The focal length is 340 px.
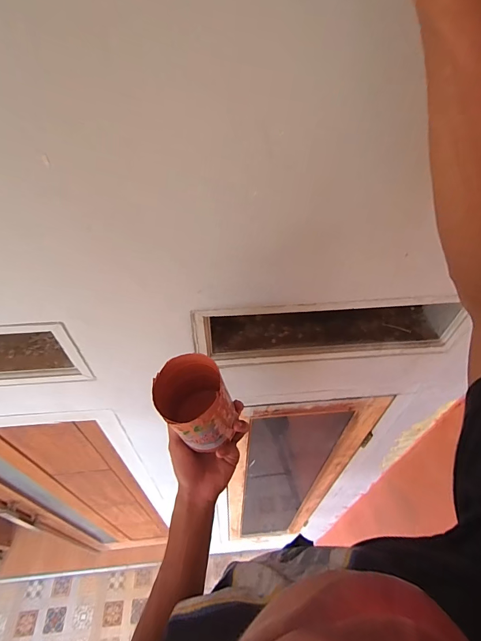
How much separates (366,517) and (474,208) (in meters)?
1.478

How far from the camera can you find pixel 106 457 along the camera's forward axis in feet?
3.599

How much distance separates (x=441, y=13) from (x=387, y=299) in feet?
1.257

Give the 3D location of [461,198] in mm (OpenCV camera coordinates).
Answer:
(153, -85, 235)

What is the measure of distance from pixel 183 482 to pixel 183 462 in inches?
1.00

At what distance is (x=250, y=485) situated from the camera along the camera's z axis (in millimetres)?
2436

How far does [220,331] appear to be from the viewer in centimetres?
64.8

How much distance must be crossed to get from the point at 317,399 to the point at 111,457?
749 millimetres

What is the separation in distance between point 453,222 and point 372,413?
26.98 inches

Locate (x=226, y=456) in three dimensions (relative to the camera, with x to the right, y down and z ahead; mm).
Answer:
(-20, 190, 474)

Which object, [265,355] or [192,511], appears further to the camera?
[265,355]

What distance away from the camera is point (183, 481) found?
46.7cm

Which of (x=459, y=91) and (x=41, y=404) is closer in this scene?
(x=459, y=91)

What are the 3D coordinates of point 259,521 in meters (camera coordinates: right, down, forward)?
(0.132, 1.421, 2.385)

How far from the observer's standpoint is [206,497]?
0.461 m

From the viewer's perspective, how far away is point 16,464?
1245 millimetres

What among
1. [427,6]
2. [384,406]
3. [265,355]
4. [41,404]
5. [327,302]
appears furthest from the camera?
[384,406]

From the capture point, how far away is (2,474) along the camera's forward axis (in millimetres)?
1202

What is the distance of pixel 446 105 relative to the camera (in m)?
0.205

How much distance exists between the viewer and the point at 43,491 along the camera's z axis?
1349 millimetres

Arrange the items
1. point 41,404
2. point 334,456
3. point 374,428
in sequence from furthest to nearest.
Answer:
point 334,456 > point 374,428 > point 41,404

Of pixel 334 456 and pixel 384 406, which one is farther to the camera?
pixel 334 456

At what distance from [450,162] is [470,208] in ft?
0.114
